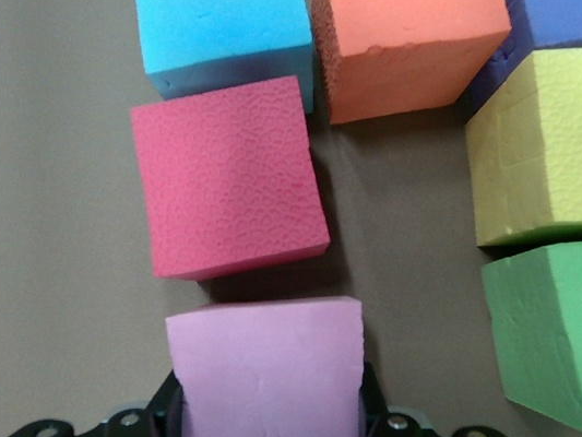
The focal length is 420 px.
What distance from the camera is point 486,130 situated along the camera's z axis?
180 mm

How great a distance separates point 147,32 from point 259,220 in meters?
0.08

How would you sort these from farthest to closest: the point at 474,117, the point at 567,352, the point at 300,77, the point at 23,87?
the point at 23,87 → the point at 474,117 → the point at 300,77 → the point at 567,352

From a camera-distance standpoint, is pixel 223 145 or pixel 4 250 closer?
pixel 223 145

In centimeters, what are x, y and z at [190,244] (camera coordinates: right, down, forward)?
(-3.3, 0.9, 14.0)

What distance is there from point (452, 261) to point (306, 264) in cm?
6.8

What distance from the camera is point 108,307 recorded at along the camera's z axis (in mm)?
197

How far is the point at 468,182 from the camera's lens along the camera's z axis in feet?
0.66

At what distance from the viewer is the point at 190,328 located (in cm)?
13.4

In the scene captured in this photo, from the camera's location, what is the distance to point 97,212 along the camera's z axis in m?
0.21

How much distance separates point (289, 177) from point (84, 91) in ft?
0.45

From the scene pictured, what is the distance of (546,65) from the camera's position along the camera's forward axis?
142 millimetres

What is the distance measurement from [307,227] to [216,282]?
75mm

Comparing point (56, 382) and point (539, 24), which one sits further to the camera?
point (56, 382)

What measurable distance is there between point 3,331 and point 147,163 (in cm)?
12.3

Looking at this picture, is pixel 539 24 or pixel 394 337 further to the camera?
pixel 394 337

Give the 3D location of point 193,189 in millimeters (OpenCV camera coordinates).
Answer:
(-32, -10, 143)

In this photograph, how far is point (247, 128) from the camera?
14.6 centimetres

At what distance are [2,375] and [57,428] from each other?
0.12 m

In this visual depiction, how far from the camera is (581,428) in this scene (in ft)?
0.42

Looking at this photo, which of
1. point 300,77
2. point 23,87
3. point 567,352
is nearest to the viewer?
point 567,352

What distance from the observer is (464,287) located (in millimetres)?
191

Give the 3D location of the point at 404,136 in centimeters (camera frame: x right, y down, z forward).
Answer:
(5.5, -4.0, 20.5)
